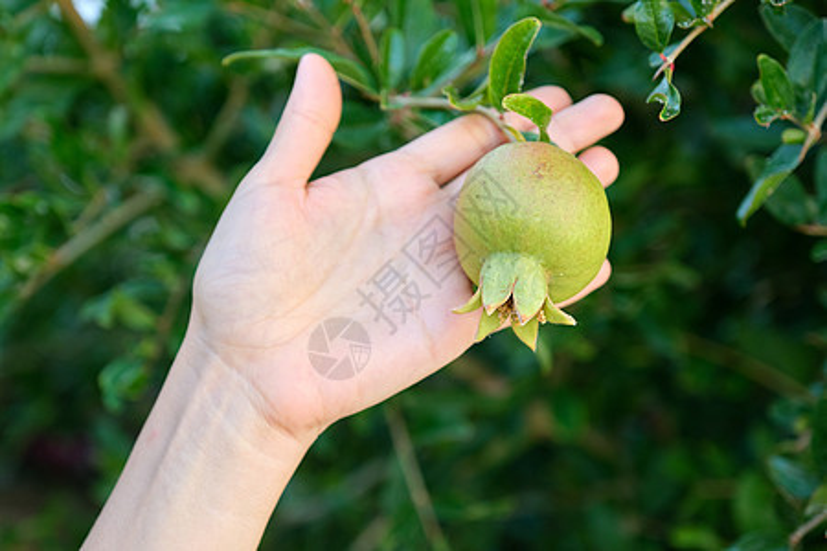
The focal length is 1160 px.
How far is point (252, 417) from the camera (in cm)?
51.1
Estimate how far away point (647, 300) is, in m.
0.65
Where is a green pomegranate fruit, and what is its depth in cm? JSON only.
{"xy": [530, 236], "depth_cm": 44.0}
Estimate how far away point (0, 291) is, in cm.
60.1
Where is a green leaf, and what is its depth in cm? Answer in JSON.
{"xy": [333, 59], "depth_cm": 49.6}
